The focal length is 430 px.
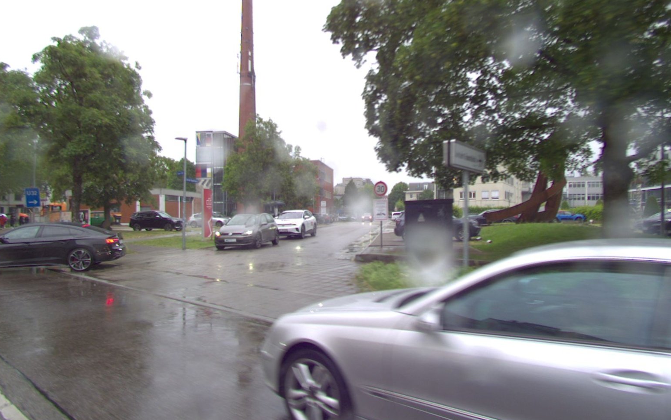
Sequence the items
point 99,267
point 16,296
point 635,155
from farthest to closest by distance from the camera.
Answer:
point 99,267 → point 635,155 → point 16,296

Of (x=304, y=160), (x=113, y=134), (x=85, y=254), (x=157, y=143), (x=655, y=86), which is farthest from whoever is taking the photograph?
(x=304, y=160)

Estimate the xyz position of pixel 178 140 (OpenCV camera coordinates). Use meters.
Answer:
(-6.51, -2.80, 17.87)

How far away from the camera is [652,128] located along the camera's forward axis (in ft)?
40.3

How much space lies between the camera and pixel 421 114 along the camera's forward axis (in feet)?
30.3

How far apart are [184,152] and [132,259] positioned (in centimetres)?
489

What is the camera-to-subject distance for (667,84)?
6056mm

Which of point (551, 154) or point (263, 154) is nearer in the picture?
point (551, 154)

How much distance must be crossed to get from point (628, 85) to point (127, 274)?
38.7 feet

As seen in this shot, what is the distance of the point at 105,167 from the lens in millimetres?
16460

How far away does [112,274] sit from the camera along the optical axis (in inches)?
465

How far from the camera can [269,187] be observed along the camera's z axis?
1365 inches

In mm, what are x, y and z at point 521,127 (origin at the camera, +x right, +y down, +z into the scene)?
(5346, -2316, 12577)

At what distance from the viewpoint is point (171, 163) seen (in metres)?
32.3

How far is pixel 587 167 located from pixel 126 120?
1809cm

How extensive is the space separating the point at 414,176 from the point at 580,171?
22.2 feet

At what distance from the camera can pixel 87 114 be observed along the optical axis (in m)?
15.4

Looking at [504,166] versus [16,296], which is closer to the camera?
[16,296]

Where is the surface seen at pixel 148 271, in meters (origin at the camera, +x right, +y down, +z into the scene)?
(-5.38, 1.71, 12.32)

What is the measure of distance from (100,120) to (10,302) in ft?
30.5

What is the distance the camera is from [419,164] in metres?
14.2

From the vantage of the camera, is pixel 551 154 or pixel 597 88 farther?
pixel 551 154

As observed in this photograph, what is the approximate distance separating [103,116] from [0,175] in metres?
30.8
